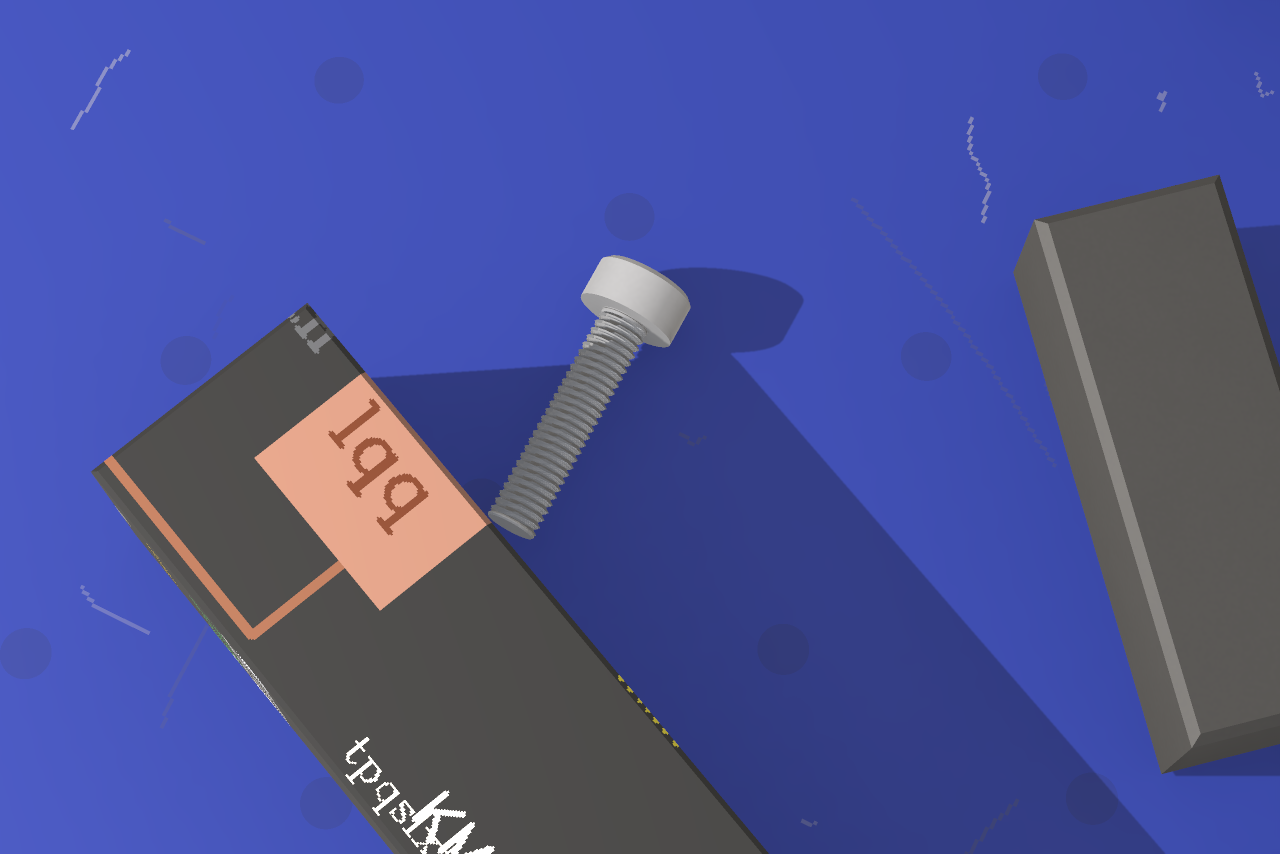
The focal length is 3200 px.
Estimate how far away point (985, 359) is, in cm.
48.4
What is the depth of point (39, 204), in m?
0.489
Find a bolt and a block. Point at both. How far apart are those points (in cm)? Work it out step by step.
Bolt: at (593, 377), depth ~ 47.2 cm
Block: at (1171, 451), depth ~ 45.1 cm
Difference in the image plane ~ 8.2 cm
Depth difference = 47.2 - 45.1 = 2.1 cm
Distance = sqrt(difference in the image plane**2 + depth difference**2) = sqrt(8.2**2 + 2.1**2) = 8.5 cm
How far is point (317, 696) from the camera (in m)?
0.428
